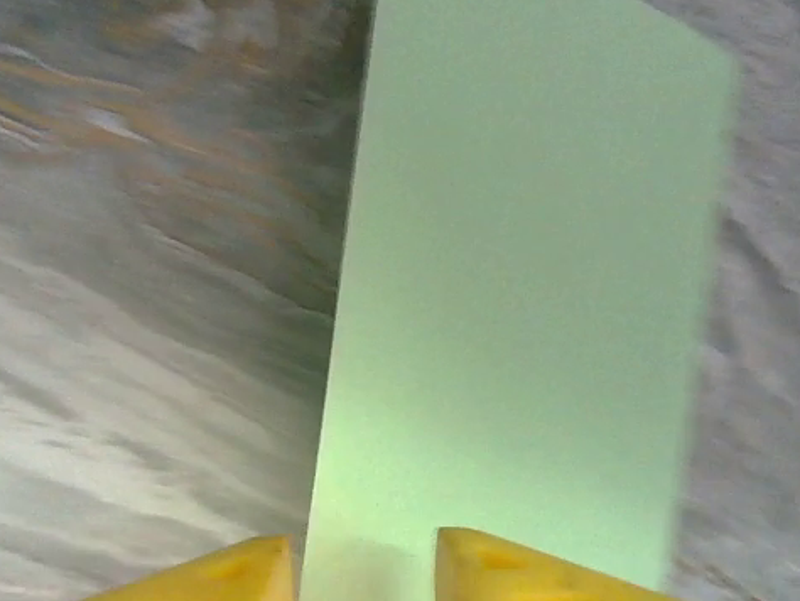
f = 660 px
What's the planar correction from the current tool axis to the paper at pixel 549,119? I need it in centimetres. You'd move 3.8 centimetres right and 5.1 centimetres up.
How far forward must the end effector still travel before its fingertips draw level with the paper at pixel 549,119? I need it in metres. Something like 0.069 metres.
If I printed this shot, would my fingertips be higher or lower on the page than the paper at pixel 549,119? The fingertips are lower in the shot.
